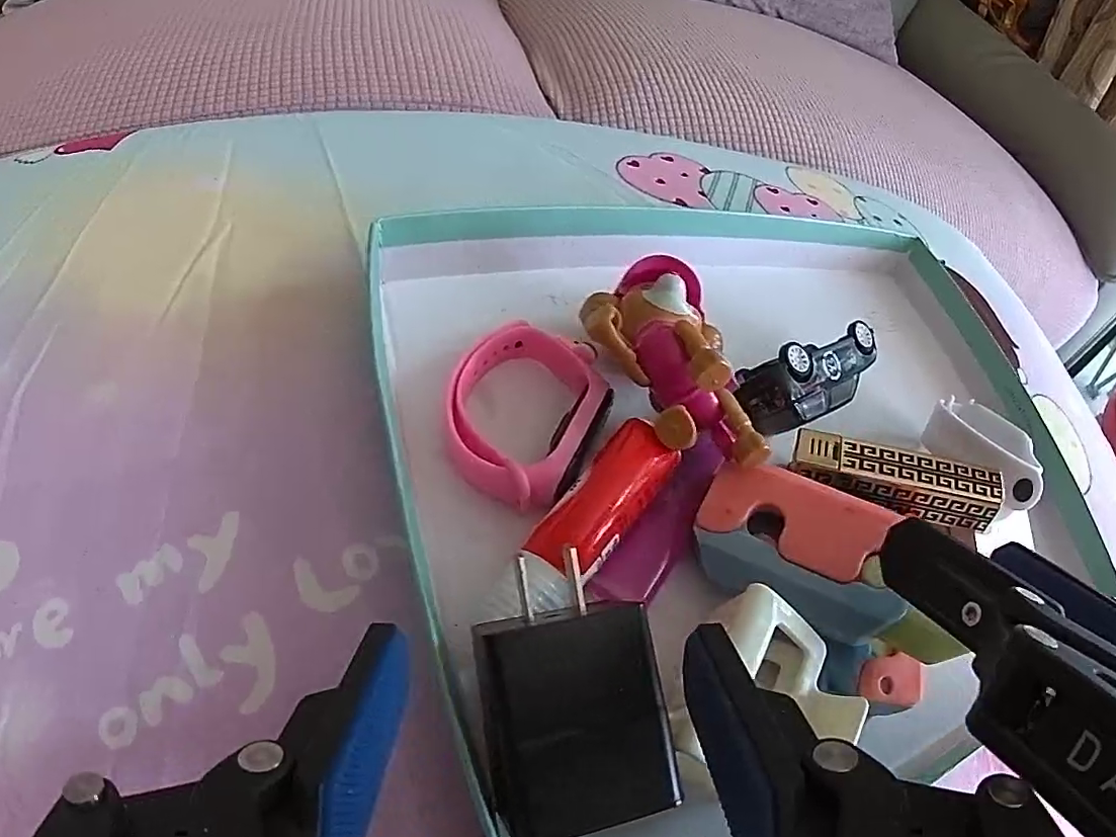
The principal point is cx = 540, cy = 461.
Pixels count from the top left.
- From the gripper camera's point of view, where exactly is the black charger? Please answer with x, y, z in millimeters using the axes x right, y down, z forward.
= (7, 50, 126)
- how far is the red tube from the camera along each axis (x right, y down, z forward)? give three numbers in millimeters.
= (17, 3, 167)
